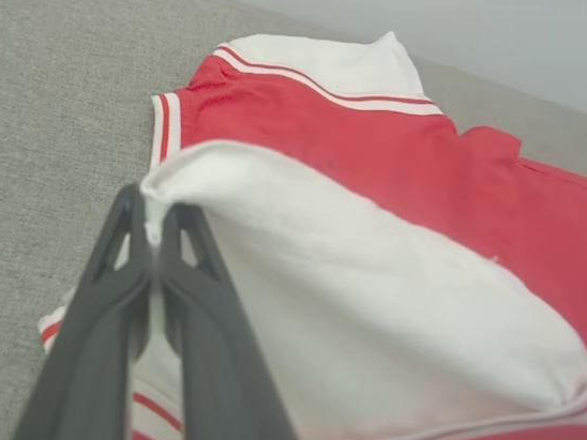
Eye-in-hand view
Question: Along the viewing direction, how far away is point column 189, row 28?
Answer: Its depth is about 36.4 centimeters.

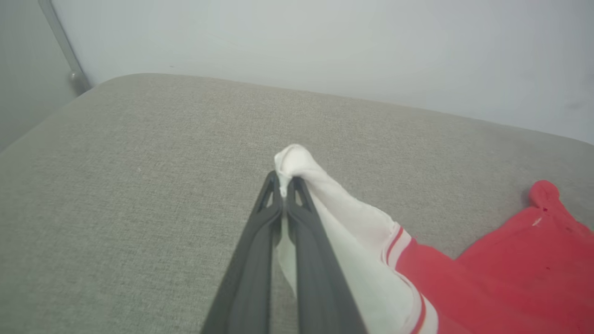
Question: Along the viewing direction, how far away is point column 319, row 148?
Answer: Its depth is about 30.1 centimeters.

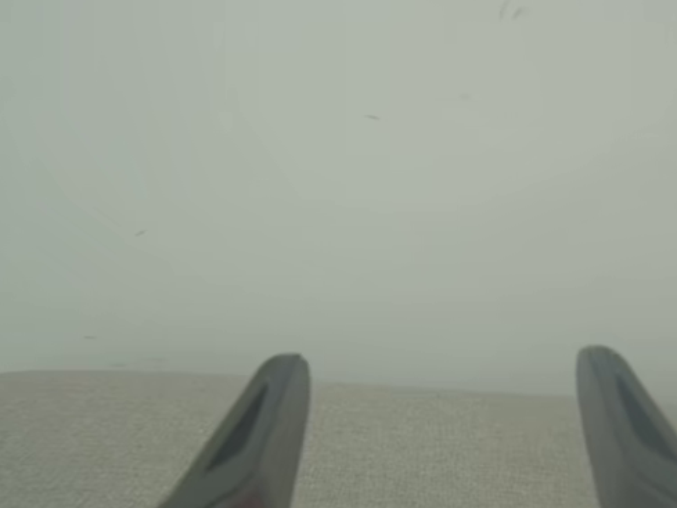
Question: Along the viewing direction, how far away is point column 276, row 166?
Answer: Its depth is about 63.0 centimeters.

